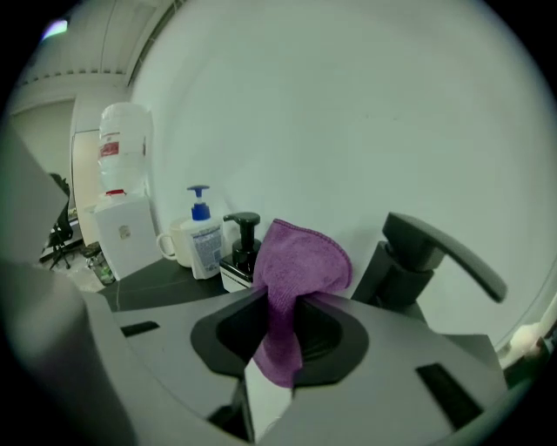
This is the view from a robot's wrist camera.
**closer one? pixel x=304, y=222 / pixel x=356, y=138**
Pixel x=356, y=138.

**Could you estimate how far the purple cloth is from the camera? A rough figure will do.**
9 centimeters.

**Give a pixel on the blue-capped white pump bottle, and its distance along the optical axis in centimeters.**
x=201, y=237, 20 centimeters

**Give the pixel coordinates of a cream mug.**
x=177, y=240

**Is a black pump soap dispenser in the frame?**
Yes.

**Range to pixel x=218, y=201? A rough figure will do.**
25 centimeters.

